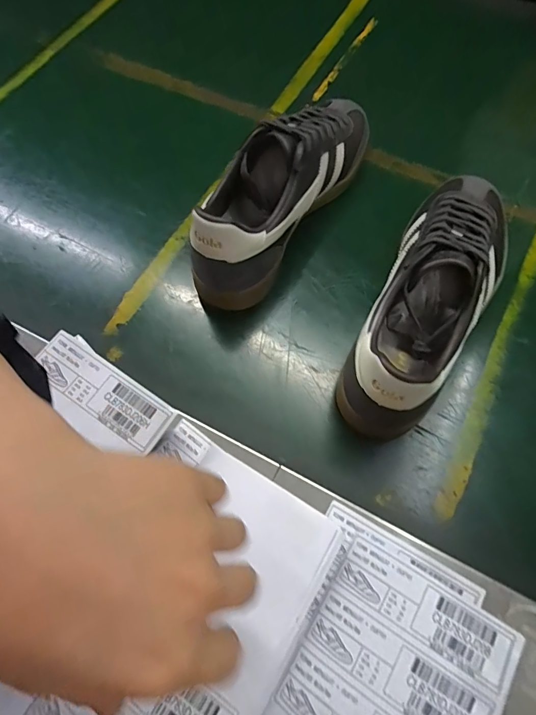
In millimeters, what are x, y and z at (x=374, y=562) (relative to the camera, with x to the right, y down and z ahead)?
(75, 144, 283)

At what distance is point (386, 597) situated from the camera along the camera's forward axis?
0.272 m

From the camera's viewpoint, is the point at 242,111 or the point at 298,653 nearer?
the point at 298,653

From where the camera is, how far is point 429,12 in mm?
600

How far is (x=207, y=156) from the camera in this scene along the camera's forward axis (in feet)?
1.972

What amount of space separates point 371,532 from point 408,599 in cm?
4.7

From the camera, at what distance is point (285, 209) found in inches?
14.10

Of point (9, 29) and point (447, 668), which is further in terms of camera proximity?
point (9, 29)

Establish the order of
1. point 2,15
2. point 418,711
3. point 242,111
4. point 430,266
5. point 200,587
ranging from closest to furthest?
1. point 200,587
2. point 418,711
3. point 430,266
4. point 242,111
5. point 2,15

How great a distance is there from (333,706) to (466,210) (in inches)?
15.77

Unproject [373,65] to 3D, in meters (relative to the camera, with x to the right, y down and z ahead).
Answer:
(0.150, -0.416, 0.573)

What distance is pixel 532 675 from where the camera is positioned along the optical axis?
0.889 ft

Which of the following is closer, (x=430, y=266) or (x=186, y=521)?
(x=186, y=521)

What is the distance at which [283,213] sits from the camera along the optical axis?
35.8cm

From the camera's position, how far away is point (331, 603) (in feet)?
0.917

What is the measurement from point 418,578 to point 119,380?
0.259 metres

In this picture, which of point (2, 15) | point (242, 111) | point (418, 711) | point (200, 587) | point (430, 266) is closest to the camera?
point (200, 587)

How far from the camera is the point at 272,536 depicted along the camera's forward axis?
0.280 metres

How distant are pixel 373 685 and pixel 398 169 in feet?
1.632

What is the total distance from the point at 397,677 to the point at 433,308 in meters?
0.261

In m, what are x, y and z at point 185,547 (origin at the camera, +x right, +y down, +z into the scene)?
(-0.028, 0.066, 0.139)

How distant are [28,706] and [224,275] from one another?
1.077ft

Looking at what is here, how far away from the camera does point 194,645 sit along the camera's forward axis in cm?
13.4
